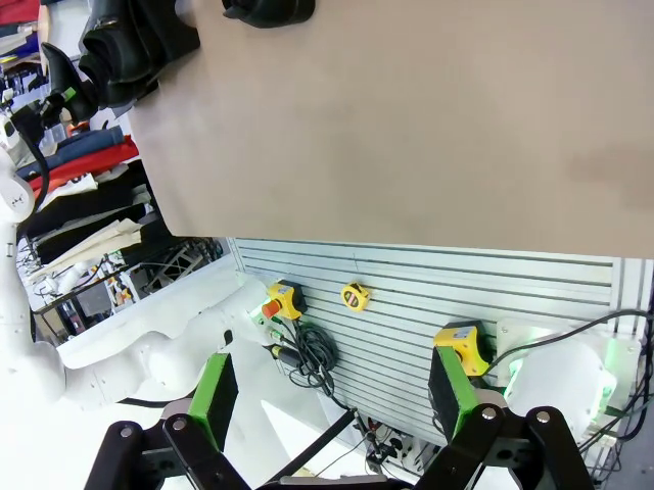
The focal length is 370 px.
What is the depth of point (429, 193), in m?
0.390
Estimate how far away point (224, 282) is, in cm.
219.7
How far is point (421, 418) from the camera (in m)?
0.818
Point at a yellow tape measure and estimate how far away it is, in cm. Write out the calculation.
Location: (355, 295)
Opposite edges: (345, 286), (365, 307)
Apparent size = sqrt((365 - 345)^2 + (307 - 286)^2) = 29 px
Real size ≈ 5.9 cm
Depth = focal length * real size / apparent size = 370 * 5.9 / 29 = 75.3 cm
